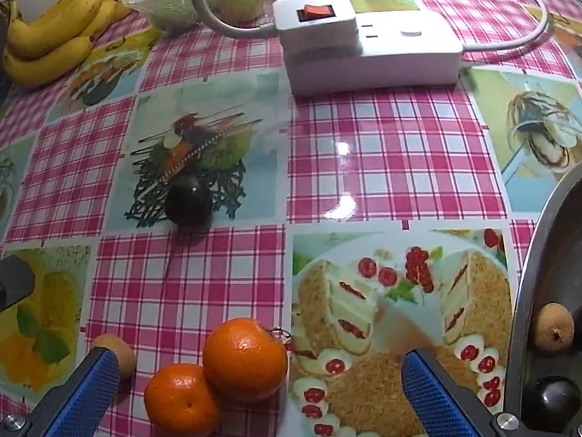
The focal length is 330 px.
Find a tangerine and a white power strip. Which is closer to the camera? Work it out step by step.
Tangerine: at (243, 360), depth ~ 12.3 cm
White power strip: at (336, 48), depth ~ 16.2 cm
Comparison: 12.3 < 16.2
Closer to the camera: tangerine
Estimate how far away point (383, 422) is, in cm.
12.9
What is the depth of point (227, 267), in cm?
17.1
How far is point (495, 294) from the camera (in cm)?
13.1
